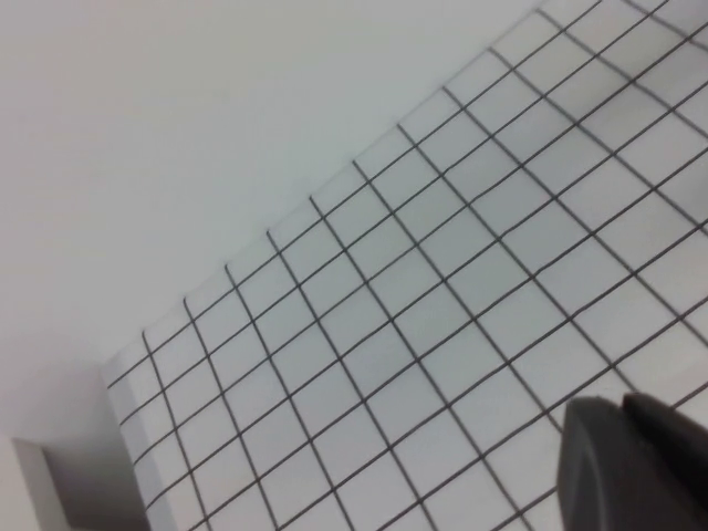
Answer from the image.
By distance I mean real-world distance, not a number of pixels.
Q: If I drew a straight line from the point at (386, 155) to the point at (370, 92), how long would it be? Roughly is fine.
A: about 7 cm
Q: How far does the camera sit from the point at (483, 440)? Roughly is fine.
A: about 45 cm
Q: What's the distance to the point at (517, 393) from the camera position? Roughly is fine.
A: about 45 cm
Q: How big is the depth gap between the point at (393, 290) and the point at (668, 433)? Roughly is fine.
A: about 44 cm
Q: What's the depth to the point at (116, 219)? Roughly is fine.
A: about 51 cm
